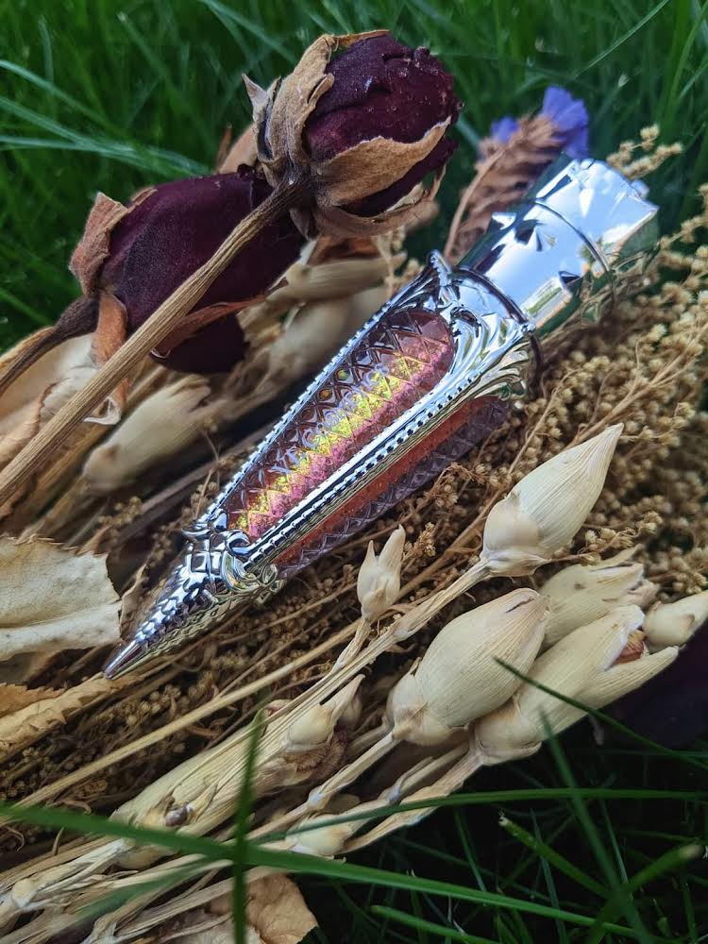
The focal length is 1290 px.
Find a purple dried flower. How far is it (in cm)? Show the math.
Location: (357, 129)
Edges: (293, 214), (429, 52)
Size in the image = sqrt((429 - 293)^2 + (214 - 52)^2) = 212 px
Real size ≈ 3.0 cm
Depth = focal length * real size / size in the image = 1290 * 3.0 / 212 = 18.3 cm
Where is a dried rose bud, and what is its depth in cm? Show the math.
Location: (179, 252)
Edges: (87, 294), (287, 218)
Size in the image = sqrt((287 - 87)^2 + (294 - 218)^2) = 214 px
Real size ≈ 3.2 cm
Depth = focal length * real size / size in the image = 1290 * 3.2 / 214 = 19.3 cm
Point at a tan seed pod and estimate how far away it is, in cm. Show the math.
Location: (575, 680)
Edges: (480, 750), (643, 619)
Size in the image = sqrt((643 - 480)^2 + (750 - 619)^2) = 209 px
Real size ≈ 3.1 cm
Depth = focal length * real size / size in the image = 1290 * 3.1 / 209 = 19.1 cm
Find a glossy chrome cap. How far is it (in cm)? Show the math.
Location: (568, 245)
Edges: (500, 295), (646, 189)
Size in the image = sqrt((646 - 500)^2 + (295 - 189)^2) = 180 px
Real size ≈ 2.9 cm
Depth = focal length * real size / size in the image = 1290 * 2.9 / 180 = 20.8 cm
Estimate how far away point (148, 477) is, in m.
0.22
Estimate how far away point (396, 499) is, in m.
0.21
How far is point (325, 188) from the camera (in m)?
0.18
